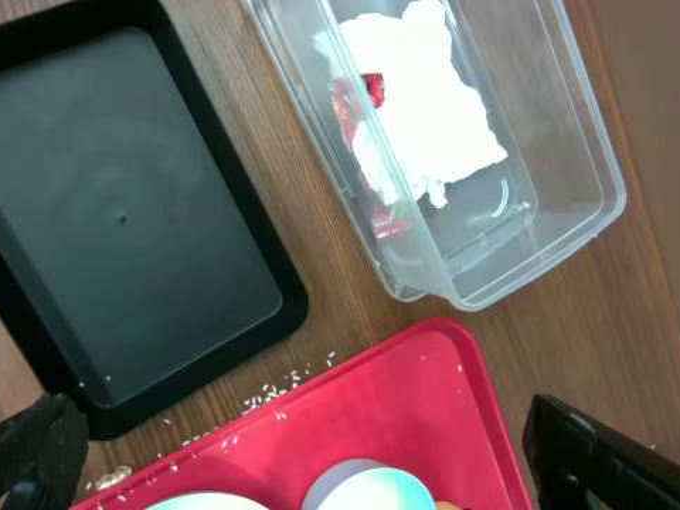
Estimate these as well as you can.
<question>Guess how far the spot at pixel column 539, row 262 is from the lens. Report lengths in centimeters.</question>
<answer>About 36.0 cm from the camera.</answer>
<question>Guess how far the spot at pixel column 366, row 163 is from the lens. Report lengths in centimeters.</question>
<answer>About 37.6 cm from the camera.</answer>
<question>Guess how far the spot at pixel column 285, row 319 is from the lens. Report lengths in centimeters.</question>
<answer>About 38.3 cm from the camera.</answer>
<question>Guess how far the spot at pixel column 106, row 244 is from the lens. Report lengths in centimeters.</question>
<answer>About 32.9 cm from the camera.</answer>
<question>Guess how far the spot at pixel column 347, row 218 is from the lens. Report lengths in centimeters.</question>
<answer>About 40.7 cm from the camera.</answer>
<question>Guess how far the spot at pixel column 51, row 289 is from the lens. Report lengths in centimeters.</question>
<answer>About 31.5 cm from the camera.</answer>
